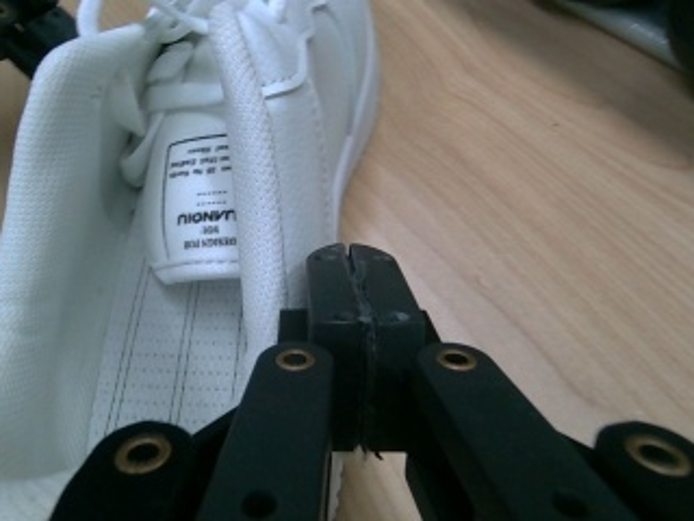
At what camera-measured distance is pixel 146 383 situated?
0.165m

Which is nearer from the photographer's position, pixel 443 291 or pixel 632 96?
pixel 443 291

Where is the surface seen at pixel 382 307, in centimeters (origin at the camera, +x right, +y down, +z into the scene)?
(0.6, 0.8, 8.3)

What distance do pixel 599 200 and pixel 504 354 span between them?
7.4cm

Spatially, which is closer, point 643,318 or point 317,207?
point 317,207

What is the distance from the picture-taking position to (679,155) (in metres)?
0.193

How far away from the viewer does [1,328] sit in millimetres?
127

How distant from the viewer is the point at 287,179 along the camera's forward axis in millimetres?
129

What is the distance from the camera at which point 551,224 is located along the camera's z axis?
18.3cm

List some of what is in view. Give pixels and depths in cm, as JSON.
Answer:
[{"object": "sneaker", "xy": [120, 326], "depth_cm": 17.5}]

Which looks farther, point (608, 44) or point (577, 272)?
point (608, 44)

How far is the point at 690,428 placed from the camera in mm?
144

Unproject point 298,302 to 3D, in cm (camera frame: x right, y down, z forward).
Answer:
(-1.2, 1.0, 11.6)

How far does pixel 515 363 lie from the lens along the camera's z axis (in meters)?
0.159

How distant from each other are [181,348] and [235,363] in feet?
0.074

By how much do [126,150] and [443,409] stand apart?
0.162 meters

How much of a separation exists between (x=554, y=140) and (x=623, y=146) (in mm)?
26

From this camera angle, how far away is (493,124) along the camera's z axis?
212 mm
